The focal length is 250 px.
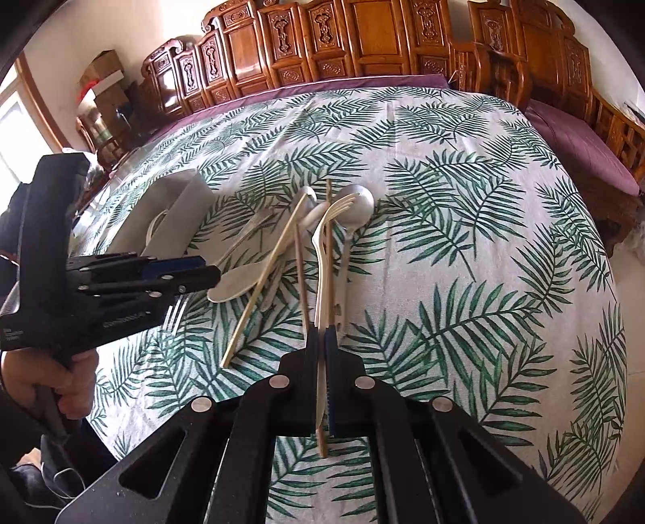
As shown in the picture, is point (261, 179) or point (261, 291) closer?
point (261, 291)

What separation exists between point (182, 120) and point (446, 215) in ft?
5.681

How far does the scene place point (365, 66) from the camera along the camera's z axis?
33.63 inches

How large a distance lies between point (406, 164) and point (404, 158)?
15 millimetres

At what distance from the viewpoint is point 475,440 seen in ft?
0.160

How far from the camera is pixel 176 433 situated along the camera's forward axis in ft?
0.174

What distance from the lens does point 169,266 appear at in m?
0.177

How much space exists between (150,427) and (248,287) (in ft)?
0.598

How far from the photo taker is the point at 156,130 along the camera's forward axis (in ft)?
4.454

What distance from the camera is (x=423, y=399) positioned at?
0.479 ft

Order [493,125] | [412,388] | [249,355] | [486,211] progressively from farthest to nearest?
1. [493,125]
2. [486,211]
3. [249,355]
4. [412,388]

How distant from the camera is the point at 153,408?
0.179 meters

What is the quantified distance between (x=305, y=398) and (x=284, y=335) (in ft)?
0.401

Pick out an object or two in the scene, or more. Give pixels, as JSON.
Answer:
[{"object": "purple cushioned bench", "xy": [580, 136]}, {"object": "white plastic fork", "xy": [317, 242]}]

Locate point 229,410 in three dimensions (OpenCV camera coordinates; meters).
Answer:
(-0.031, 0.047, 0.071)

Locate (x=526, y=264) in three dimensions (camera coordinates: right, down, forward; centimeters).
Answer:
(19.4, -0.8, 17.5)

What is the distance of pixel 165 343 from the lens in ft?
0.710

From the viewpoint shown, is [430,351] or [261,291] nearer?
[430,351]
